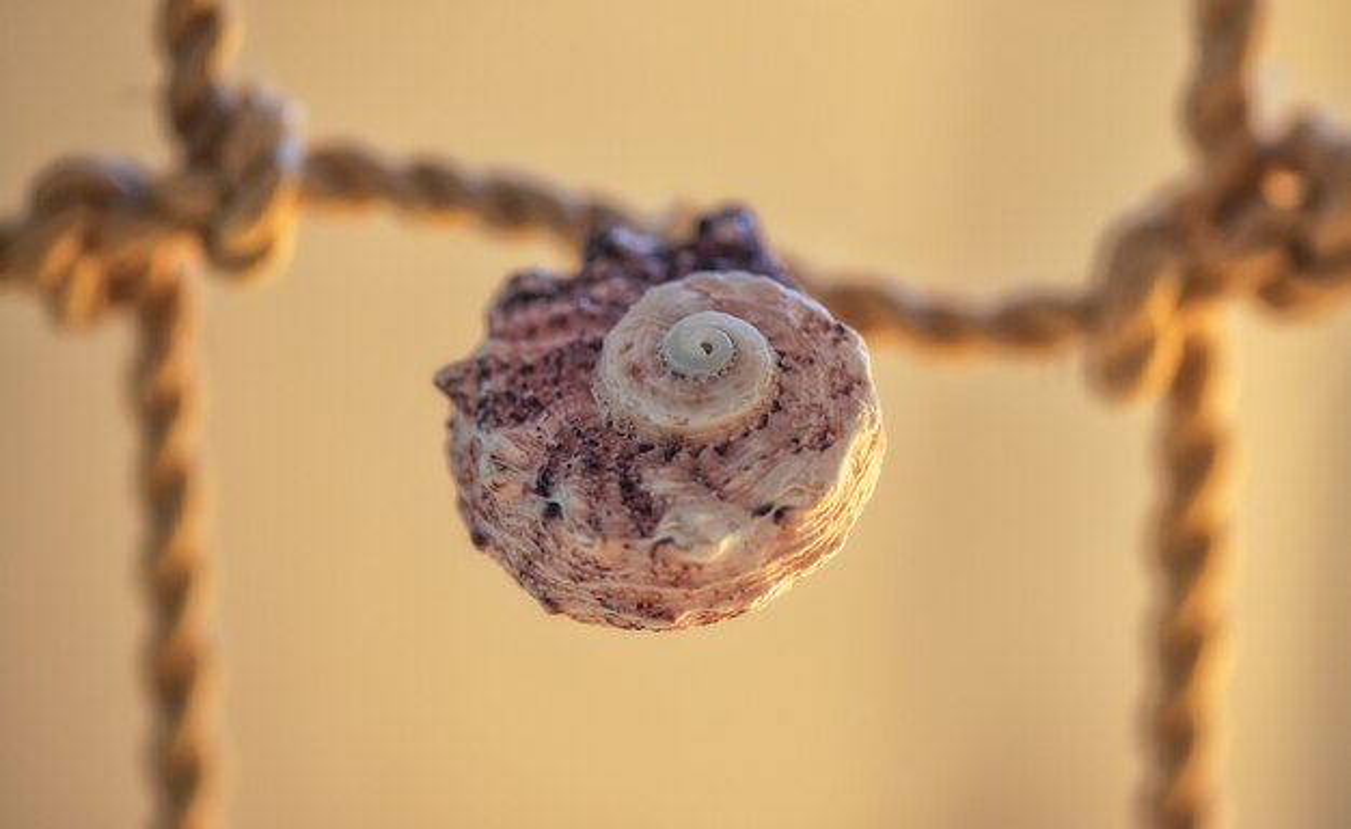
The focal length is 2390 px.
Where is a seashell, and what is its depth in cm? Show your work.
Location: (661, 430)
Edges: (454, 473), (872, 387)
Size in the image = √((872 − 454)² + (473 − 387)²) = 427 px
Real size ≈ 4.0 cm
Distance = focal length × real size / size in the image = 2390 × 4.0 / 427 = 22.4 cm
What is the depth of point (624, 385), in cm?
22.3
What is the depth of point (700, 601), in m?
0.221
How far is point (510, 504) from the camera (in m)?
0.226
